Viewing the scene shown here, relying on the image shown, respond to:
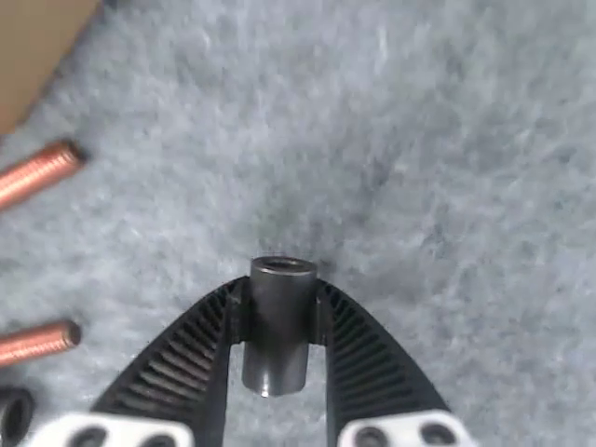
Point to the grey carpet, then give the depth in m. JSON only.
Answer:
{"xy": [448, 140], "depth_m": 0.124}

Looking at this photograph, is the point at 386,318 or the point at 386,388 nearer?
the point at 386,388

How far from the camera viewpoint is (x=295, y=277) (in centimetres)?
11.0

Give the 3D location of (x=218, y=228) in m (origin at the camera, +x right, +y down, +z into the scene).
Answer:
(-0.027, 0.001, 0.129)

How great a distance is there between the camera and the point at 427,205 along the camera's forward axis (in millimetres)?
128

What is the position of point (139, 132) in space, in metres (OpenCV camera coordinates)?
(-0.049, -0.026, 0.122)

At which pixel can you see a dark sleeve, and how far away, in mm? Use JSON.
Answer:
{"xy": [277, 341], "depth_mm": 114}

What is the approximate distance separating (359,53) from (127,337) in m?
0.11

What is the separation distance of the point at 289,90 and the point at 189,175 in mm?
39

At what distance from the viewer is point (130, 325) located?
136 mm

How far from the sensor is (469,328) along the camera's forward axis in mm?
139

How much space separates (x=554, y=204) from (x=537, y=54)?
44 mm

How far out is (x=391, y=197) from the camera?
0.13 m

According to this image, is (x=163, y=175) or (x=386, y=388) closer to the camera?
(x=386, y=388)

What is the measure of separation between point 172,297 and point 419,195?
8.4cm

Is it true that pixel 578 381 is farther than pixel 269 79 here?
Yes

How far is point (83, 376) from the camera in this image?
0.14 metres

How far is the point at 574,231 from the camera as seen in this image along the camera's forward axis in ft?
0.43

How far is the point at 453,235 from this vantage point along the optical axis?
131 mm
